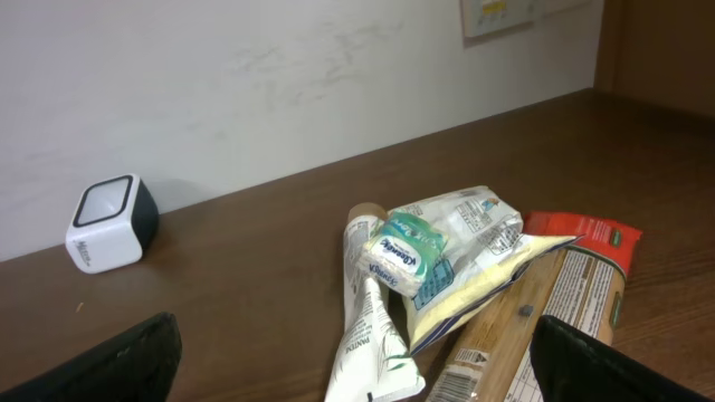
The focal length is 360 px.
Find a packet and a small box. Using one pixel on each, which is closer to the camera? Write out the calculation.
Packet: at (400, 252), depth ≈ 26.6 cm
Small box: at (115, 221), depth ≈ 47.4 cm
Depths: 26.6 < 47.4
Closer to the camera: packet
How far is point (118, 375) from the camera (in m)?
0.071
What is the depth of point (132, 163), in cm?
56.4
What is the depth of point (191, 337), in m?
0.346
